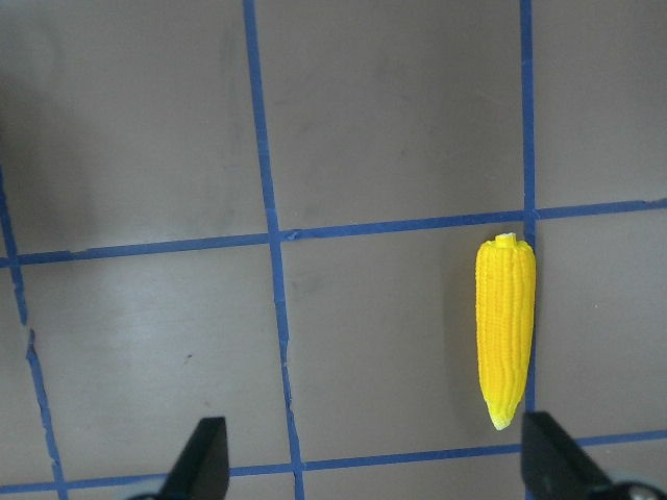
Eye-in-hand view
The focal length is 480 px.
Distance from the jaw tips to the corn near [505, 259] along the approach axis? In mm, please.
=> 255 millimeters.
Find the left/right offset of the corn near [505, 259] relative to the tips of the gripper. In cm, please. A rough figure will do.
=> 13 centimeters right.
